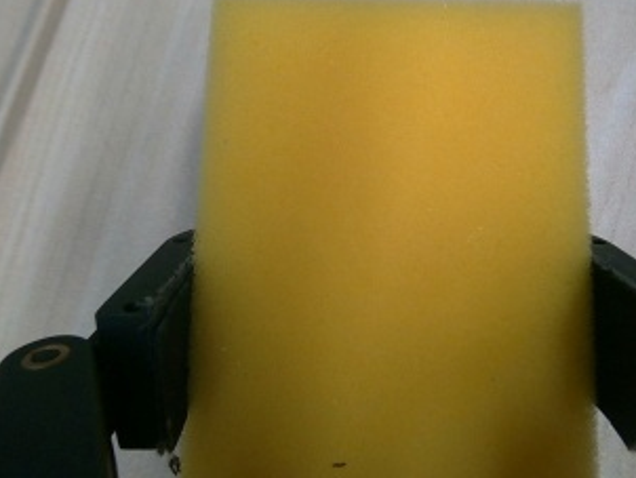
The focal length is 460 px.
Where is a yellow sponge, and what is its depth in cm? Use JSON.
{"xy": [392, 356], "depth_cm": 7.3}
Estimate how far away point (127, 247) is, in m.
0.119
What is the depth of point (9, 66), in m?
0.126
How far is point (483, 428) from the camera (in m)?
0.072
